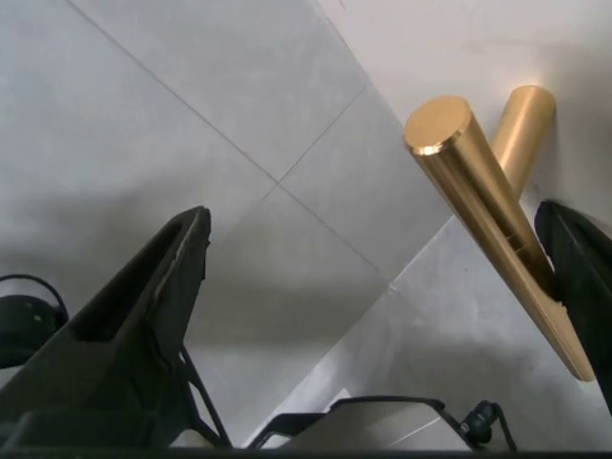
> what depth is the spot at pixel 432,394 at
around 76.1 cm
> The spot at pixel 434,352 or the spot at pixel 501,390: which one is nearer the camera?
the spot at pixel 501,390
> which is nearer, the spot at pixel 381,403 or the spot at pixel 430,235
the spot at pixel 381,403
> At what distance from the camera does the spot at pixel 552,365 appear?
around 64.1 cm
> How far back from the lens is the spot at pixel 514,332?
around 70.8 cm
